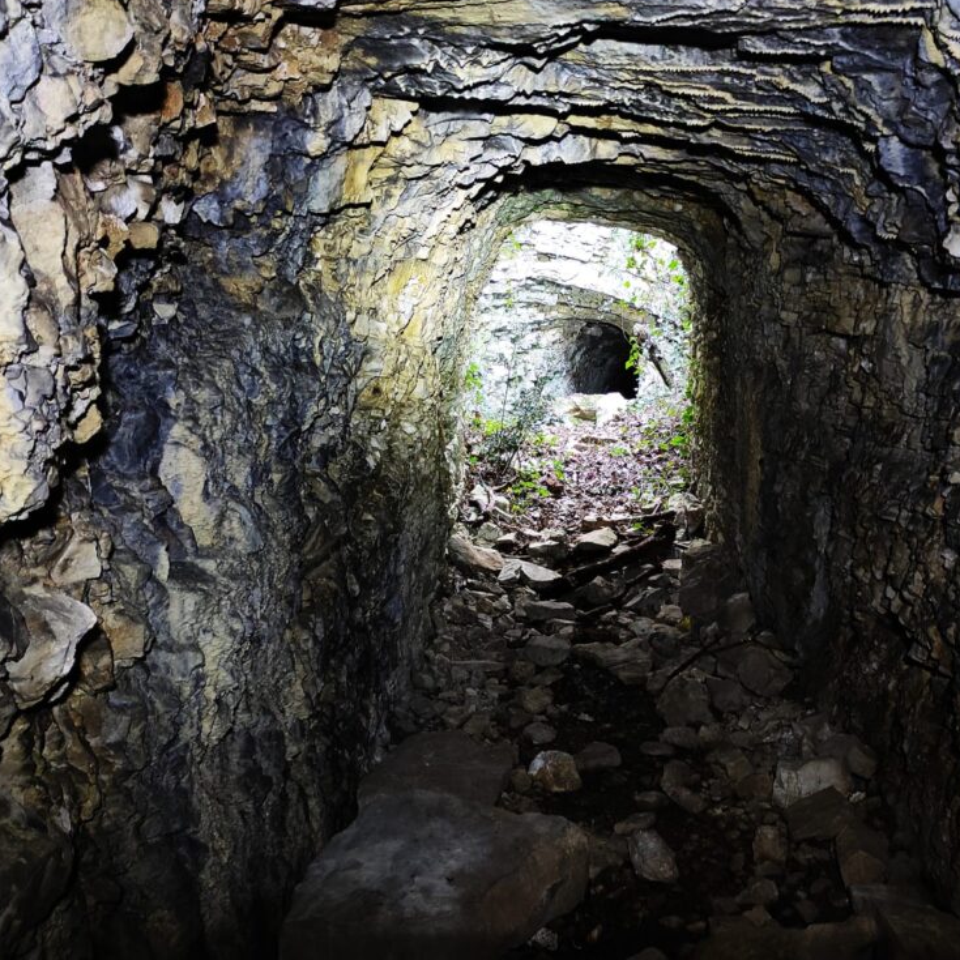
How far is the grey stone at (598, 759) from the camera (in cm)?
473.8
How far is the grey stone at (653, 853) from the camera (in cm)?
394.7
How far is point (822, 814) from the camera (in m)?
4.039
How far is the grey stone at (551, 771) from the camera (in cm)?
455.9
